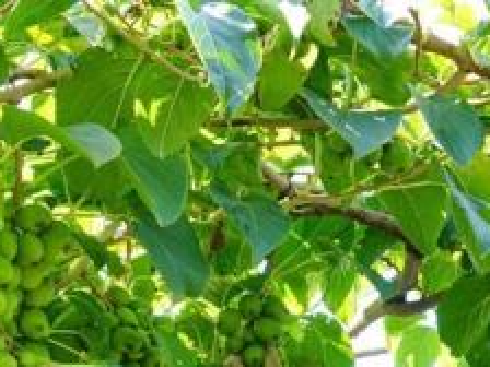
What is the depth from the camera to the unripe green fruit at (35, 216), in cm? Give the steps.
Edges: (14, 218), (52, 218)
Actual span across the line of sight ~ 3.6 cm
Apparent span = 52 - 14 = 38 px
Focal length ~ 3020 px
Distance from the camera = focal length * actual span / apparent span = 3020 * 3.6 / 38 = 286.1 cm
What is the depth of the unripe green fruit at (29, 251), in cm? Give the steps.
Edges: (26, 232), (26, 266)
Actual span across the line of sight ~ 3.1 cm
Apparent span = 266 - 232 = 34 px
Distance from the camera = focal length * actual span / apparent span = 3020 * 3.1 / 34 = 275.4 cm
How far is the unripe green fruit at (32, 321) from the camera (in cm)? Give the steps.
Edges: (18, 324), (49, 324)
Actual span across the line of sight ~ 3.0 cm
Apparent span = 49 - 18 = 31 px
Distance from the camera = focal length * actual span / apparent span = 3020 * 3.0 / 31 = 292.3 cm
